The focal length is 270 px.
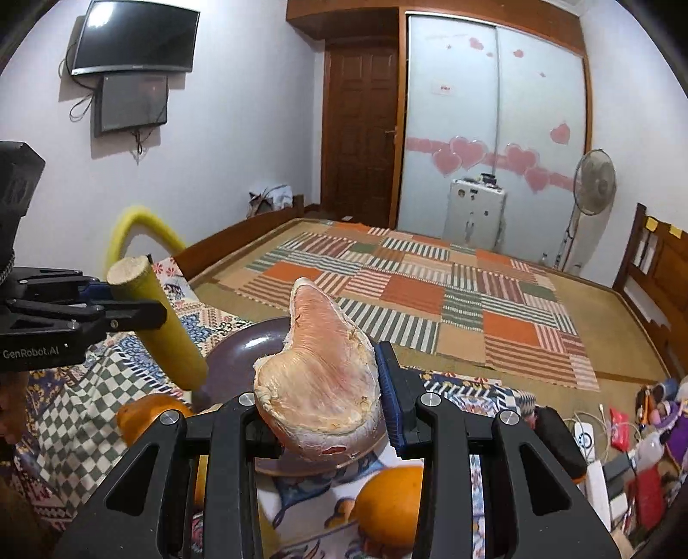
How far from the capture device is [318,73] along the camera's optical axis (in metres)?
2.163

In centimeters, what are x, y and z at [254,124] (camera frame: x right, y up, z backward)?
(-61.6, 121.9, -168.6)

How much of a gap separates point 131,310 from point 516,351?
2.389 feet

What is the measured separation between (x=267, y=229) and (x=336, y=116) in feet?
6.334

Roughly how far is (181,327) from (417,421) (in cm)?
16.7

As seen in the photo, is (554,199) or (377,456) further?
(554,199)

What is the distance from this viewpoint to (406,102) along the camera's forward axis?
5.205 feet

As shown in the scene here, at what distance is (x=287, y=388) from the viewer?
0.246 ft

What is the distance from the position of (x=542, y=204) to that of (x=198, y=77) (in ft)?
8.147

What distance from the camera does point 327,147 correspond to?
255.4cm

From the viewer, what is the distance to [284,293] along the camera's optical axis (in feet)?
2.476

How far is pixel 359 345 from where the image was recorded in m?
0.107

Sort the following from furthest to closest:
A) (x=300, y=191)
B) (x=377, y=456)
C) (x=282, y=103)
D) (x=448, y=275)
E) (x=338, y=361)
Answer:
(x=300, y=191)
(x=282, y=103)
(x=448, y=275)
(x=377, y=456)
(x=338, y=361)

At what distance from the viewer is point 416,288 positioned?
80.2 cm

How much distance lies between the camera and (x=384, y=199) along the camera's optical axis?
8.406 ft

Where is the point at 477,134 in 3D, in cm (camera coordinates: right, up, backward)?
(102.2, 108.8, -150.0)

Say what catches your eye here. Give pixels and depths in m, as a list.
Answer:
- plate [241, 344]: 0.278 m
- peeled pomelo segment [323, 369]: 0.086 m

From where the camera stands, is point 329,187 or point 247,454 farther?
point 329,187
